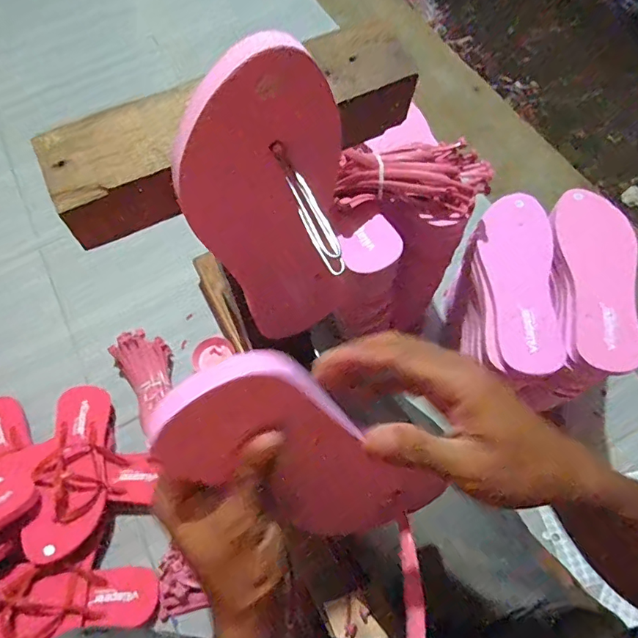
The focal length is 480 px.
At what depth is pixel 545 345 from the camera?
0.55 meters

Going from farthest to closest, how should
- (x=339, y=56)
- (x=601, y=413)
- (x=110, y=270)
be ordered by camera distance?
(x=110, y=270)
(x=601, y=413)
(x=339, y=56)

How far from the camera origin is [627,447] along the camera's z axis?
73.0cm

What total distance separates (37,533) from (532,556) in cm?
59.6

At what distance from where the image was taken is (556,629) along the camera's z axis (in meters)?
0.39

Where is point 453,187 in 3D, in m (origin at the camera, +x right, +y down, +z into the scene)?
(0.153, -0.150, 0.545)

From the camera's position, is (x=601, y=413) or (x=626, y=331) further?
(x=601, y=413)

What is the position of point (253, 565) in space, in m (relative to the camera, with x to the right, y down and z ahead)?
(-0.032, 0.119, 0.231)

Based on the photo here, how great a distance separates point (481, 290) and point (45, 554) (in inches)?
25.68

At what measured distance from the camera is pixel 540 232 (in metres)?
0.61

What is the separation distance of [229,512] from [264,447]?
0.04 metres

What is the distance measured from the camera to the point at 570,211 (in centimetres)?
61.2

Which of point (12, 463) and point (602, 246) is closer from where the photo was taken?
point (602, 246)

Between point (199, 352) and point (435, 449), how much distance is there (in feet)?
2.07

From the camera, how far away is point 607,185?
1.40 meters

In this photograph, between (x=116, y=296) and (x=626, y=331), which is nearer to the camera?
(x=626, y=331)

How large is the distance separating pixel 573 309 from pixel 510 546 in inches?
11.35

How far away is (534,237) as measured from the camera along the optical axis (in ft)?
2.00

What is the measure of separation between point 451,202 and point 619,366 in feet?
0.85

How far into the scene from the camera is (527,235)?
61.1 centimetres

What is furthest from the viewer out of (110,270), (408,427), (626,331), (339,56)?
(110,270)

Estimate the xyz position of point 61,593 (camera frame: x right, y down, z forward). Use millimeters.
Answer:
(-330, 351, 612)

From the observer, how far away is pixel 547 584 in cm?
40.9
